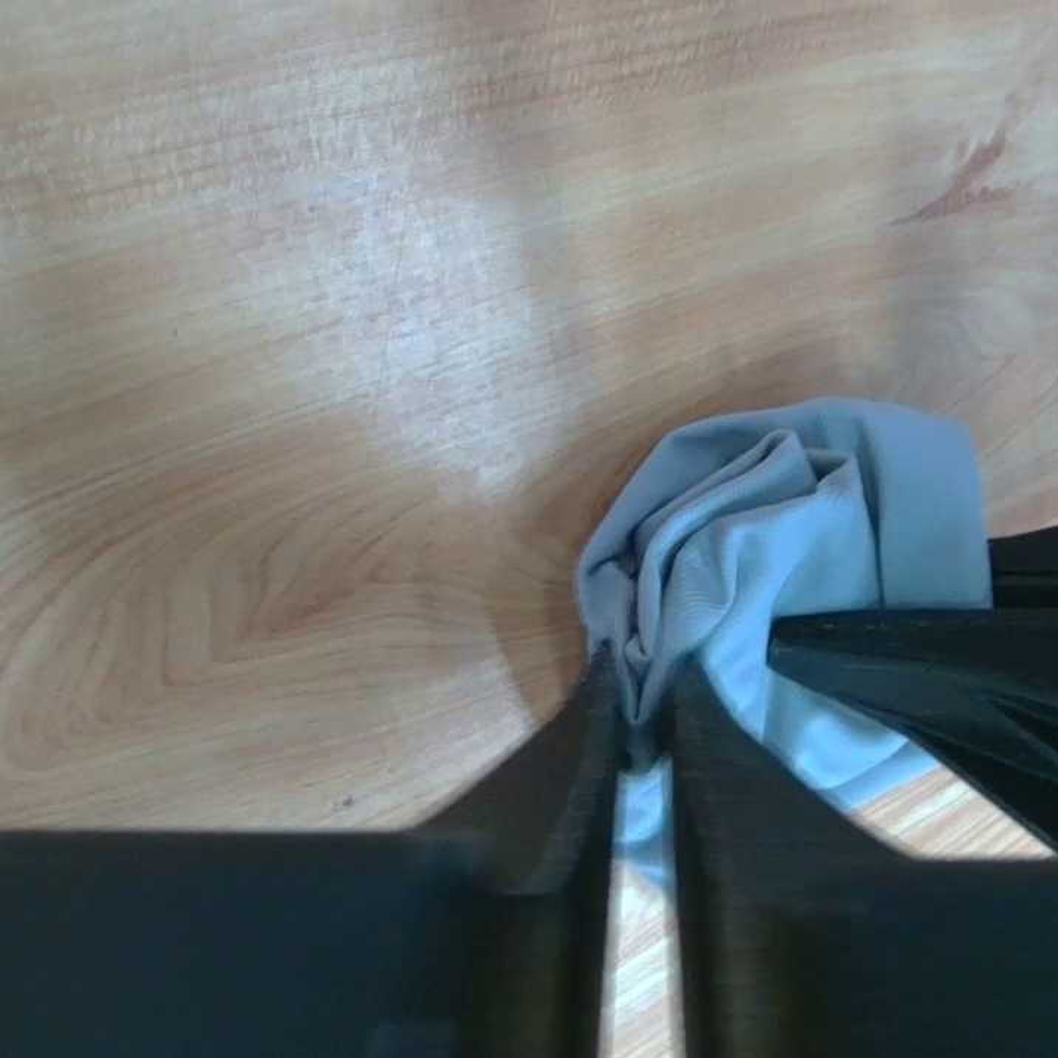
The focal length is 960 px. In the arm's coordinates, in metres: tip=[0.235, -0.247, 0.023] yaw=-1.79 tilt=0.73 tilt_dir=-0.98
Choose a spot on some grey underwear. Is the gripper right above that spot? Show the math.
Grey underwear: pixel (792, 522)
Where the gripper would land: (593, 619)
Error right in the picture ≈ 0.020 m
Error up in the picture ≈ 0.023 m
Picture right, in the arm's axes = (cos(yaw), sin(yaw)) = (cos(-1.79), sin(-1.79)) = (-0.217, -0.976)
Picture up, in the arm's axes = (-sin(yaw), cos(yaw)) = (0.976, -0.217)
Move = error right * picture right + error up * picture up = 0.020 * (-0.217, -0.976) + 0.023 * (0.976, -0.217) = (0.018, -0.025) m
Goal = tip + move = (0.235, -0.247) + (0.018, -0.025) = (0.253, -0.272) m
Length of the move = sqrt(0.018^2 + (-0.025)^2) = 0.031 m
Lined up (within 0.02 m)? 0.031 >= 0.02, so no
